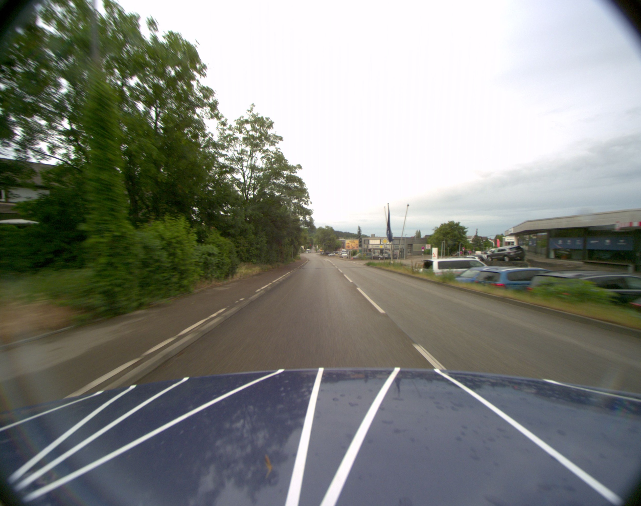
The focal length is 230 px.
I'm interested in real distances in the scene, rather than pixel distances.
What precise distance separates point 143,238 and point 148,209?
10.8 meters

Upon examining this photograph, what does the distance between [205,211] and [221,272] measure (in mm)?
7654

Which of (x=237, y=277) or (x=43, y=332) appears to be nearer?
(x=43, y=332)

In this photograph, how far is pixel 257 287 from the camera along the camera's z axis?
35.9ft

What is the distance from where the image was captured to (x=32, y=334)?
12.9 feet

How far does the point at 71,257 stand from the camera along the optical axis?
38.9ft

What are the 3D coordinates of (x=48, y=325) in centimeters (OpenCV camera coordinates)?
(-511, 130, 422)

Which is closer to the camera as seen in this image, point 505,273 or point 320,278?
point 505,273

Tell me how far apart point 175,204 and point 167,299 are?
1056 cm

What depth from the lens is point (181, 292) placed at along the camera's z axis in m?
7.99

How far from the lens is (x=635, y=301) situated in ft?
16.7

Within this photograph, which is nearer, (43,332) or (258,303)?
(43,332)

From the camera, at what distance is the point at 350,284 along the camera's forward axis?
11030 mm

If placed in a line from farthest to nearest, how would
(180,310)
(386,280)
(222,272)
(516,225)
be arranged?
(516,225), (386,280), (222,272), (180,310)

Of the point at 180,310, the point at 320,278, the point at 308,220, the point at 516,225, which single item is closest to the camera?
the point at 180,310

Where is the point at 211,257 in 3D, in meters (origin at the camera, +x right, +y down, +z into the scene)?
(-5.21, 0.10, 10.58)

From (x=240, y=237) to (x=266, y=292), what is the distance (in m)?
10.0

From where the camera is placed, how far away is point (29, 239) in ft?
40.1

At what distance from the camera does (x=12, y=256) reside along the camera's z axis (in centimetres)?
1086

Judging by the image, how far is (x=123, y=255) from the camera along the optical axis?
533cm

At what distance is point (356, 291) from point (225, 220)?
37.2 feet

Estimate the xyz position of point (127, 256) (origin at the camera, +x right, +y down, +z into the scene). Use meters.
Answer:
(-4.53, 0.03, 5.26)

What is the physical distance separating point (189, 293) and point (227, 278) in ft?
13.7
